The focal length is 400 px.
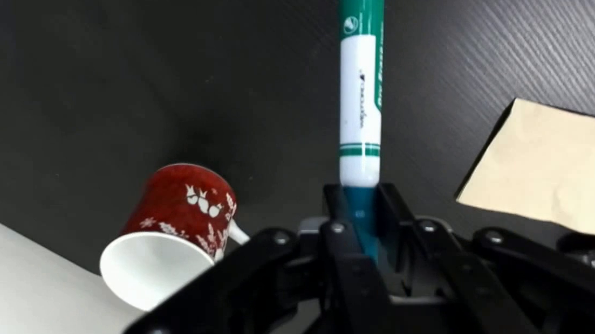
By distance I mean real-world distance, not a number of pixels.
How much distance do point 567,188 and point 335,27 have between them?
0.893 feet

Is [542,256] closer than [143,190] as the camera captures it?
Yes

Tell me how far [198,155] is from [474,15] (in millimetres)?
246

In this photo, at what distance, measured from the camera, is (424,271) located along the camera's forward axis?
109mm

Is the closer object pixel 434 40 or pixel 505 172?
pixel 434 40

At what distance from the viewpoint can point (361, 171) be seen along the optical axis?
0.546ft

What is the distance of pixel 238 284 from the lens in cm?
9.8

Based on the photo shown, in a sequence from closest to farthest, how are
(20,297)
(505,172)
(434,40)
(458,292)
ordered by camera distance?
1. (458,292)
2. (434,40)
3. (505,172)
4. (20,297)

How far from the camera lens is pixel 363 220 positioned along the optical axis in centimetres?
16.5

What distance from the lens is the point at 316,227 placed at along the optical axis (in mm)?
138

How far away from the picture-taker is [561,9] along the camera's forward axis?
11.41 inches

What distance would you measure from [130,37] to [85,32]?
3.3 cm

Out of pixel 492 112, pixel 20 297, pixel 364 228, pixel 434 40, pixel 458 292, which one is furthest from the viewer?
pixel 20 297

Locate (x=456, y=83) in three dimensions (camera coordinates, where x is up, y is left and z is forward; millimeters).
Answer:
(66, -125, 316)

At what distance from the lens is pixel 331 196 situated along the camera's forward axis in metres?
0.16

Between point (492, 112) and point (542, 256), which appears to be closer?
point (542, 256)

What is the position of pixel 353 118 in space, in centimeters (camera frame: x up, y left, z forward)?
(2.0, -2.4, 16.7)

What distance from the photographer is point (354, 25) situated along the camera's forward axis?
0.540 ft

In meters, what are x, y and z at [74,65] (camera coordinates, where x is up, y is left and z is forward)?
(0.080, 0.175, 0.306)

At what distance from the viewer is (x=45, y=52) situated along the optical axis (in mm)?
300

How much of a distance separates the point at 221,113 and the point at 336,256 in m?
0.24

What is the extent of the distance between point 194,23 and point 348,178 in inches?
7.50

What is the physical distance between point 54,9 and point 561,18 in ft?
1.21
